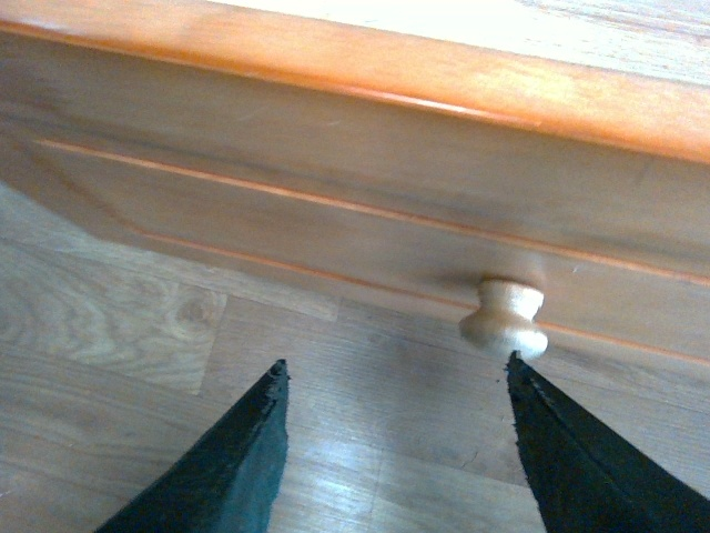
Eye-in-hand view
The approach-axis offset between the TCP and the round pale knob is 1.9cm.
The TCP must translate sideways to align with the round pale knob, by 3.2cm right.
